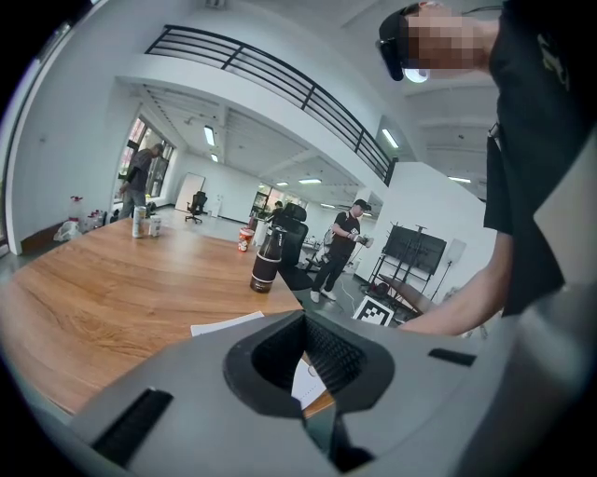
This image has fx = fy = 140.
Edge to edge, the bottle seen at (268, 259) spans 0.079m.
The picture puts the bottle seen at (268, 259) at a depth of 0.481m.
